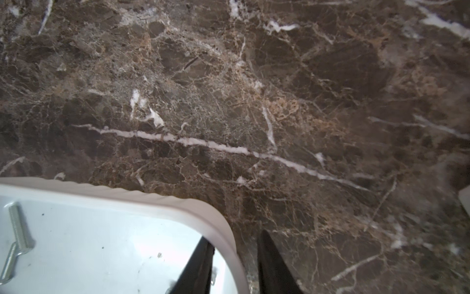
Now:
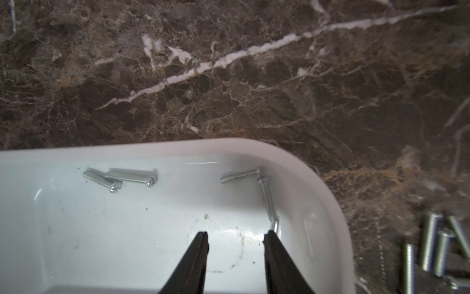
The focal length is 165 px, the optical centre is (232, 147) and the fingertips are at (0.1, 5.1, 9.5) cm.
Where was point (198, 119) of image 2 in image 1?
[147, 175]
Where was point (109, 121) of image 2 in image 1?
[77, 140]
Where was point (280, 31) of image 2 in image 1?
[237, 141]
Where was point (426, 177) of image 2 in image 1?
out of view
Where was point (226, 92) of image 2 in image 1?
[178, 165]
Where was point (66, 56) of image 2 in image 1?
[69, 73]
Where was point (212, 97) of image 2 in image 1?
[166, 163]
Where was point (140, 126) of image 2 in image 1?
[99, 157]
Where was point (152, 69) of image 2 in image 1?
[129, 118]
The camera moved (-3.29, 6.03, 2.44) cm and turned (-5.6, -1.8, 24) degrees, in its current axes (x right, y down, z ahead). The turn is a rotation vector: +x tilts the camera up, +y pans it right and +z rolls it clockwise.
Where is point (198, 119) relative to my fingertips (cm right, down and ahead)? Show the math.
Same point in image 1: (147, 175)
Lens distortion: small
Without the rotation = (147, 175) rotated by (5.6, 1.8, -24) degrees = (170, 189)
Shift in y = 189 - 119 = 70 px
Pixels from centre = 189 - 147 = 42 px
Depth = (focal length * move down - pixels from centre * move ahead) / shift = (165 * 6.03 - 42 * 2.44) / 70 = (994.95 - 102.48) / 70 = 892.47 / 70 = 12.7 cm
Right of the camera = (x - centre x) * depth / focal length = (198 - 232) * 12.7 / 165 = -2.6 cm
Down from the camera = (y - centre y) * depth / focal length = (119 - 147) * 12.7 / 165 = -2.2 cm
From the fingertips = (right, down, depth) - fingertips = (-2.6, -2.2, 12.7) - (0.1, 5.1, 9.5) = (-2.7, -7.3, 3.2) cm
Between the fingers? no
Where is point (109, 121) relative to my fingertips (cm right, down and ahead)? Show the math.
Same point in image 1: (77, 140)
Lens distortion: small
Without the rotation = (77, 140) rotated by (5.6, 1.8, -24) degrees = (95, 185)
Shift in y = 185 - 121 = 64 px
Pixels from centre = 185 - 147 = 38 px
Depth = (focal length * move down - pixels from centre * move ahead) / shift = (165 * 6.03 - 38 * 2.44) / 64 = (994.95 - 92.72) / 64 = 902.23 / 64 = 14.1 cm
Right of the camera ~ -10.6 cm
Down from the camera ~ -2.1 cm
From the fingertips = (right, down, depth) - fingertips = (-10.6, -2.1, 14.1) - (0.1, 5.1, 9.5) = (-10.7, -7.2, 4.6) cm
Between the fingers? no
